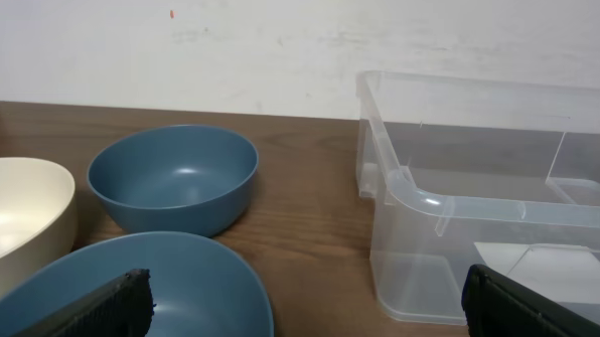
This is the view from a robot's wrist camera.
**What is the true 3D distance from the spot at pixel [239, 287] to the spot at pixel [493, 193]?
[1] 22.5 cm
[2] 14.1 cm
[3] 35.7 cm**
3

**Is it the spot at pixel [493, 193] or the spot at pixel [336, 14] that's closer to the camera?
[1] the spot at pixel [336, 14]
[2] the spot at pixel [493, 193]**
2

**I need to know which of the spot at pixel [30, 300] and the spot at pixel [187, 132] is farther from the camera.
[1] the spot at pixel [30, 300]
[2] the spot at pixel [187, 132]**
2

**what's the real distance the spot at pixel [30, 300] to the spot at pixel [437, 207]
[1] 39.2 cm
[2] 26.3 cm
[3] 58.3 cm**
2

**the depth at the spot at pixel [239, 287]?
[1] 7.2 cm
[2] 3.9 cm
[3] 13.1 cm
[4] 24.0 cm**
4

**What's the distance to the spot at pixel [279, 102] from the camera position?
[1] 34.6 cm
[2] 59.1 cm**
2

